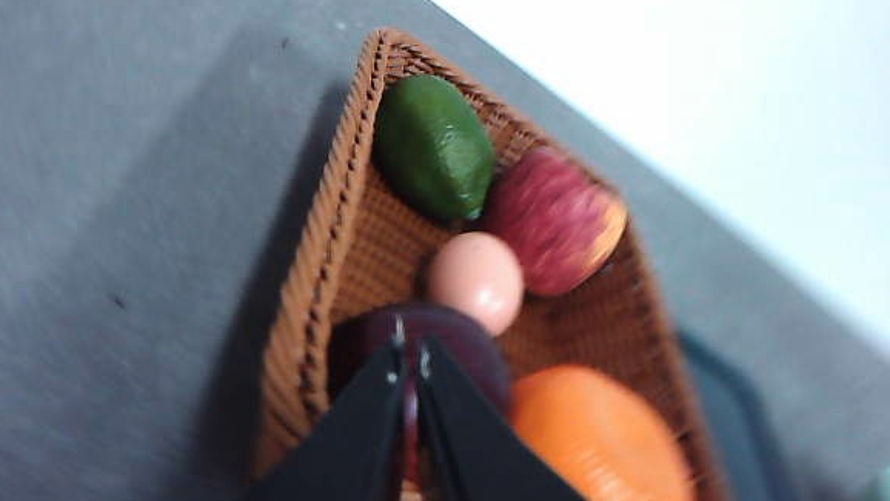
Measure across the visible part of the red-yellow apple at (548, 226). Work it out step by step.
Physical size ≈ 7.0 cm
Edges: (493, 186), (602, 265)
Size in pixels = √((602 - 493)² + (265 - 186)²) = 135 px
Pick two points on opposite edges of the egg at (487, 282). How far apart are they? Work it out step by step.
Physical size ≈ 4.3 cm
Edges: (437, 254), (521, 302)
Size in pixels = √((521 - 437)² + (302 - 254)²) = 97 px
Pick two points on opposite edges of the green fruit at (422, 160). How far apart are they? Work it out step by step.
Physical size ≈ 6.0 cm
Edges: (391, 188), (477, 114)
Size in pixels = √((477 - 391)² + (188 - 114)²) = 113 px
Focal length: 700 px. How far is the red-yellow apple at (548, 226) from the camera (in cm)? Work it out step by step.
Depth = focal length × physical size / size in pixels = 700 × 7.0 / 135 = 36.3 cm
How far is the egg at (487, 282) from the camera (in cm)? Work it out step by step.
Depth = focal length × physical size / size in pixels = 700 × 4.3 / 97 = 31.0 cm
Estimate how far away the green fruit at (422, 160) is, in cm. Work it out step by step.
Depth = focal length × physical size / size in pixels = 700 × 6.0 / 113 = 37.2 cm
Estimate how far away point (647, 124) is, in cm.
78.9
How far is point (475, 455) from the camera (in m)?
0.086
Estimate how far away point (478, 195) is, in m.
0.366
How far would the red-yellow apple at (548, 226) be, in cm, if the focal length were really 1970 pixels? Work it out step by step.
Depth = focal length × physical size / size in pixels = 1970 × 7.0 / 135 = 102.1 cm
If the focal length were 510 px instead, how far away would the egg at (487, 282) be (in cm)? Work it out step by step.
Depth = focal length × physical size / size in pixels = 510 × 4.3 / 97 = 22.6 cm
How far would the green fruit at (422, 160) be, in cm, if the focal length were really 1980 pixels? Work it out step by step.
Depth = focal length × physical size / size in pixels = 1980 × 6.0 / 113 = 105.1 cm
